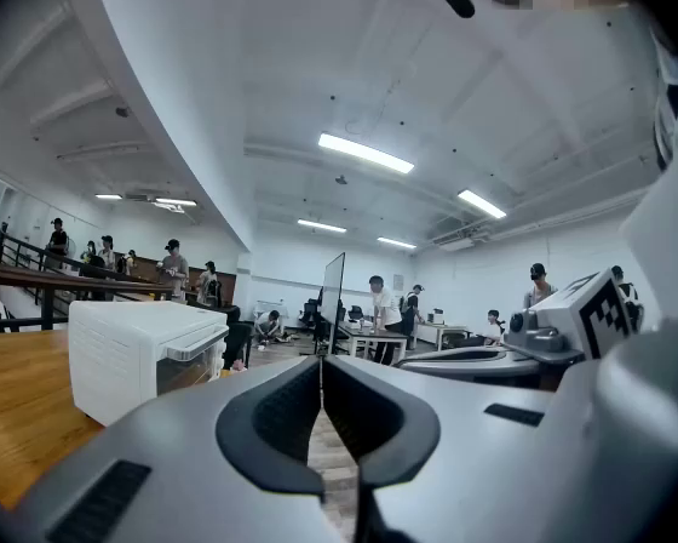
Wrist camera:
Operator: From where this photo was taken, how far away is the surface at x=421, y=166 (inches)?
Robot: The depth is 119.5 inches.
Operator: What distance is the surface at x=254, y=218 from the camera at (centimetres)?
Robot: I'd say 456.8 centimetres.
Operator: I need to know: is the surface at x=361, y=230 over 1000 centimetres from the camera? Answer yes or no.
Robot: No.
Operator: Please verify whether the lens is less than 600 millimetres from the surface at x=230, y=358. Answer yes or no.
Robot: No.
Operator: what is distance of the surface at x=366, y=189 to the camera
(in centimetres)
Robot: The depth is 377.8 centimetres.
